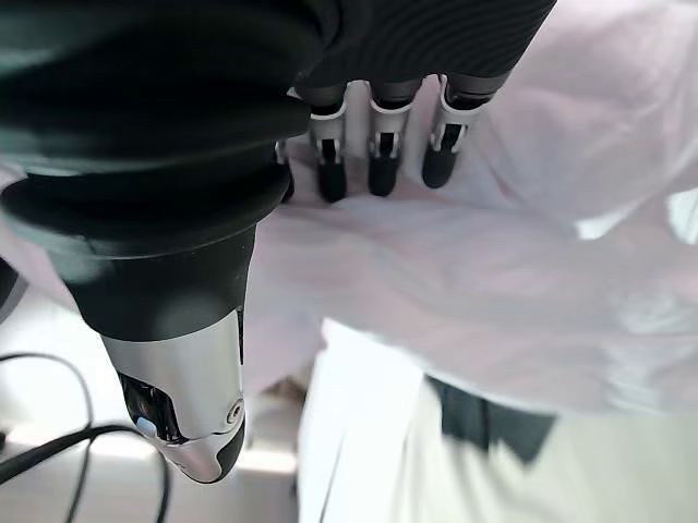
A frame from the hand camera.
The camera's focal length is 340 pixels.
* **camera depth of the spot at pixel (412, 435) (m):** 0.681
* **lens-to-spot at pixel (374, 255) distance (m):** 0.201
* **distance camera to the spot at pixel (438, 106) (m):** 0.131
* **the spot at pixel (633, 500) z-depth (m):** 0.319
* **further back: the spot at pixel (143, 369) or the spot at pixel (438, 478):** spot at pixel (438, 478)
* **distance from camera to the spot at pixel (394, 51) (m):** 0.075
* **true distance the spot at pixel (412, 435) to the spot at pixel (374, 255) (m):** 0.594
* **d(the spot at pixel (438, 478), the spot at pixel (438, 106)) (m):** 0.610
